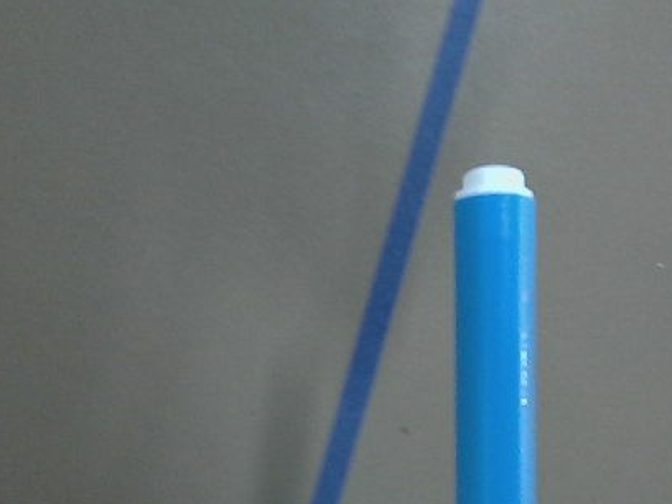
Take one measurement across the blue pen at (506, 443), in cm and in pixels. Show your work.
Actual size ~ 1.4 cm
Opposite edges: (457, 444), (535, 443)
Apparent size = sqrt((535 - 457)**2 + (444 - 443)**2) = 78 px
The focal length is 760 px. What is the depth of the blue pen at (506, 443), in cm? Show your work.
Depth = focal length * actual size / apparent size = 760 * 1.4 / 78 = 13.6 cm
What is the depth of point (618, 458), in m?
0.293
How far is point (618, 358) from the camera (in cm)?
28.9
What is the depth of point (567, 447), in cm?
28.8
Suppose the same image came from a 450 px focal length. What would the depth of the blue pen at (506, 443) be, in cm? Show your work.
Depth = focal length * actual size / apparent size = 450 * 1.4 / 78 = 8.1 cm
